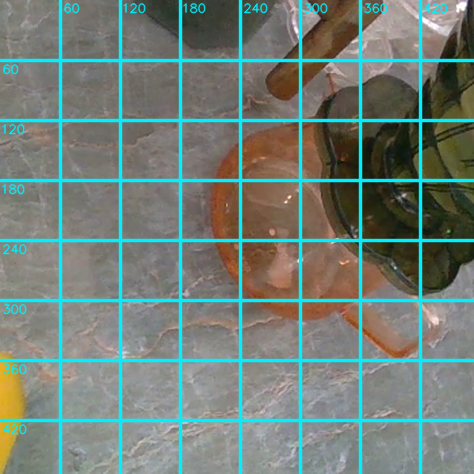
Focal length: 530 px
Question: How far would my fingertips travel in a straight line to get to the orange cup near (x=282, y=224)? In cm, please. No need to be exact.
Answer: About 20 centimetres straight-line.

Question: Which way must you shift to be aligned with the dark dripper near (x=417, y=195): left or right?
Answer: The dark dripper near (x=417, y=195)? right.

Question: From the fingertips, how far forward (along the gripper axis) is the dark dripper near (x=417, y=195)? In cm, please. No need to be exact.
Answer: Roughly 10 centimetres.

